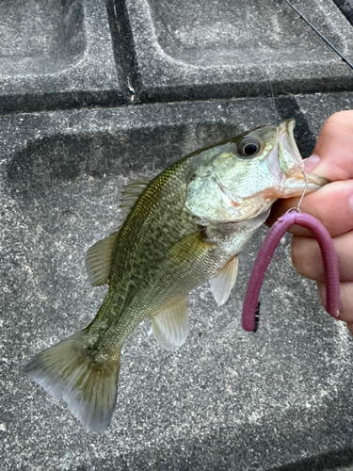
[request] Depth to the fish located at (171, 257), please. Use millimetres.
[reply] 302 millimetres.
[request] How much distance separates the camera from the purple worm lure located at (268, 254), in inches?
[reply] 11.0 inches.
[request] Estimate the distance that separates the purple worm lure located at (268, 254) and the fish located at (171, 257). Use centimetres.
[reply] 4.9 centimetres.
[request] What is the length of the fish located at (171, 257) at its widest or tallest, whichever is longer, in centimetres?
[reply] 17.4 centimetres.
